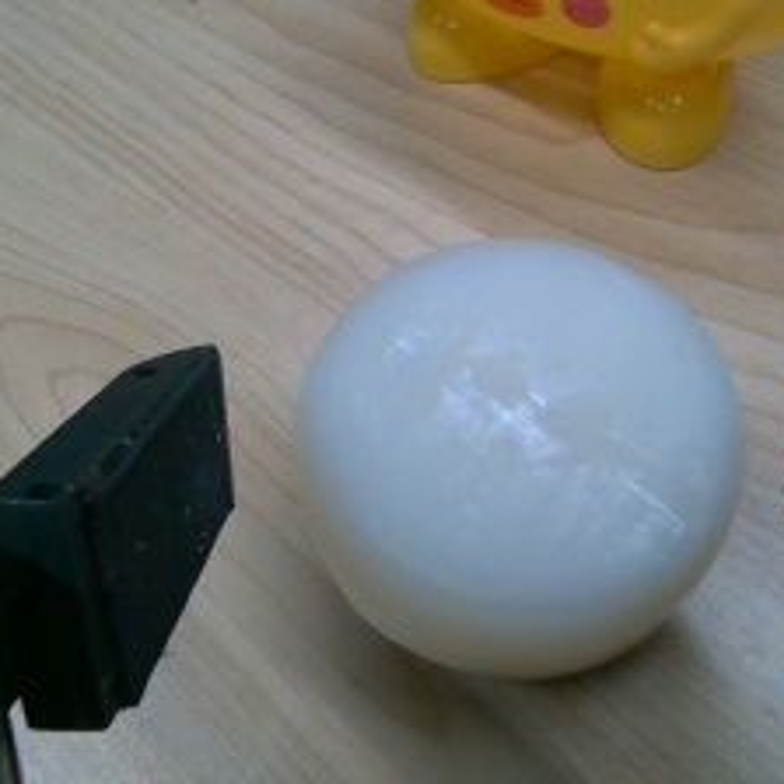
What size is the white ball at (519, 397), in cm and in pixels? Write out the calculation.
Physical size: about 6.3 cm
Opposite edges: (519, 243), (519, 677)
Size in pixels = 677 - 243 = 434 px
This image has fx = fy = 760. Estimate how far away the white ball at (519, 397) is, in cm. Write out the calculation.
Distance from the camera = focal length * physical size / size in pixels = 760 * 6.3 / 434 = 11.0 cm
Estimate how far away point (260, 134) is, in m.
0.19
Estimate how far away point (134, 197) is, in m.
0.18
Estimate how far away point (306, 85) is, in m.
0.20
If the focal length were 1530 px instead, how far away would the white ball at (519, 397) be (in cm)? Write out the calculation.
Distance from the camera = focal length * physical size / size in pixels = 1530 * 6.3 / 434 = 22.2 cm
